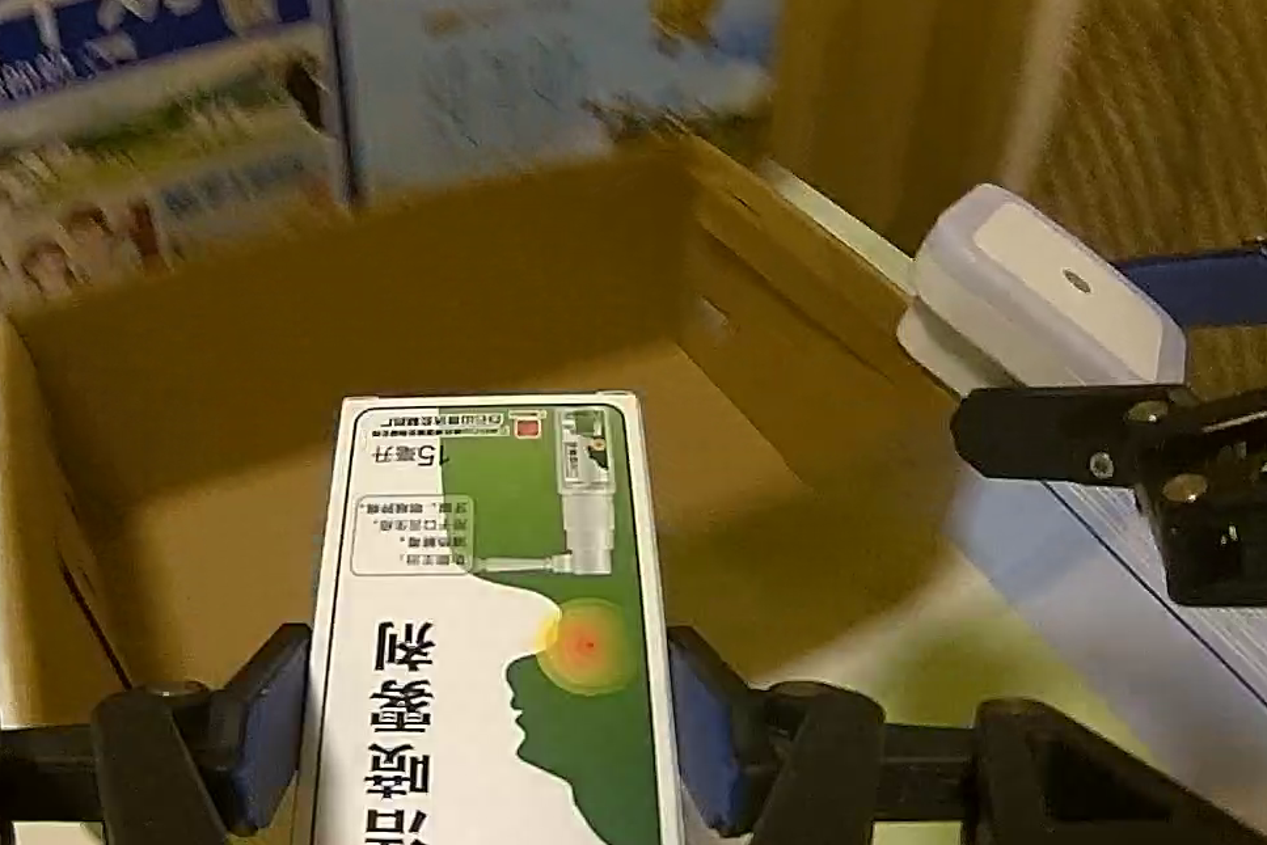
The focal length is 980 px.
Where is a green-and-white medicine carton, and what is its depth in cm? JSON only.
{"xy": [494, 620], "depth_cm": 13.7}
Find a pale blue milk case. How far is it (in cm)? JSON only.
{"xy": [566, 30], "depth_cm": 49.1}
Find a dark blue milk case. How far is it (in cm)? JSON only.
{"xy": [108, 56], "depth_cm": 39.7}
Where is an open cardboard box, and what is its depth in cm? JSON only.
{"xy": [370, 345], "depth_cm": 44.6}
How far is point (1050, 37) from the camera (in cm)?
85.8
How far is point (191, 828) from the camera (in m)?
0.073
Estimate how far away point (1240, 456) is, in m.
0.121
